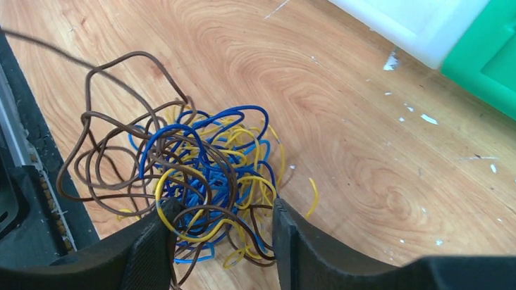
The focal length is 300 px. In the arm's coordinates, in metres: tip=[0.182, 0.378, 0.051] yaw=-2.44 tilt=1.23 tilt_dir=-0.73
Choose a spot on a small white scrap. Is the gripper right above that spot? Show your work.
Small white scrap: pixel (425, 116)
Going straight down, the gripper lands at: (251, 219)
Offset right in the picture: about 0.101 m
Offset up in the picture: about 0.051 m
Picture right, in the arm's axes = (cos(yaw), sin(yaw)) = (cos(-2.44), sin(-2.44)) = (-0.764, -0.645)
Picture up, in the arm's axes = (-sin(yaw), cos(yaw)) = (0.645, -0.764)
Move = offset right * picture right + offset up * picture up = 0.101 * (-0.764, -0.645) + 0.051 * (0.645, -0.764) = (-0.044, -0.104) m
New position = tip + move = (0.182, 0.378) + (-0.044, -0.104) = (0.138, 0.274) m
Distance to move = sqrt((-0.044)^2 + (-0.104)^2) = 0.113 m
Lined up (within 0.02 m)? 0.113 >= 0.02, so no
